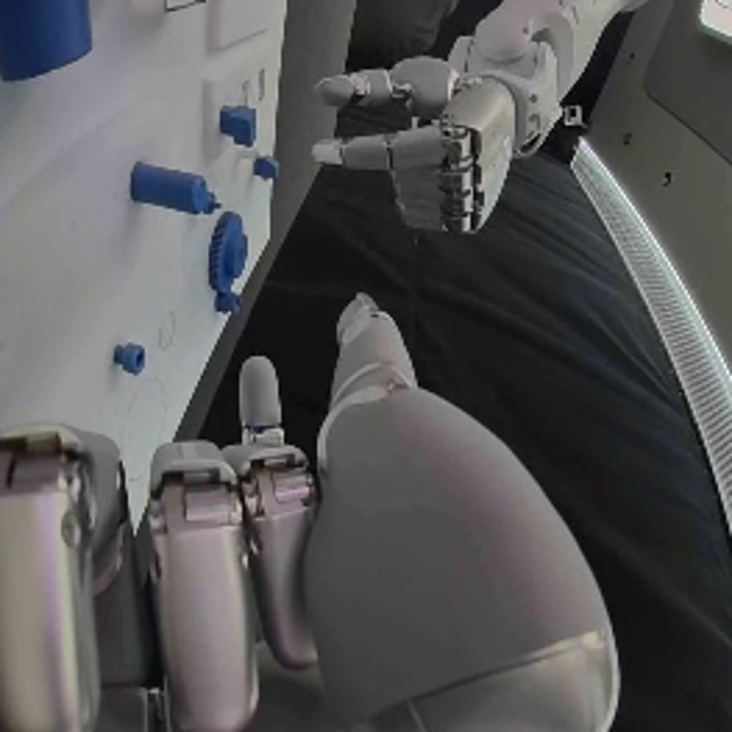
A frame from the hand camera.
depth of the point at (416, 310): 107 cm
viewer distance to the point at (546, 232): 170 cm
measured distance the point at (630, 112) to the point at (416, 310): 239 cm
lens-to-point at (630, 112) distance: 207 cm
